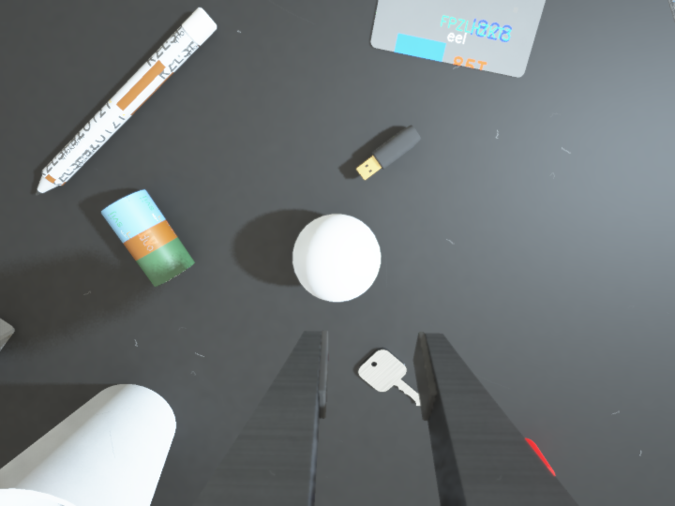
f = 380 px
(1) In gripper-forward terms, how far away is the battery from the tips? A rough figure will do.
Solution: 87 mm
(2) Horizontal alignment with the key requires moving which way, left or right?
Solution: right
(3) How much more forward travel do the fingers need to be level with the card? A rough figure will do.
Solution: 154 mm
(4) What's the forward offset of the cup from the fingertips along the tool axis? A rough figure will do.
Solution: 9 mm
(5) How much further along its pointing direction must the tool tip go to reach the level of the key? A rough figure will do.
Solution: 73 mm
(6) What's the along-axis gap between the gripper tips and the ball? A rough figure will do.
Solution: 67 mm
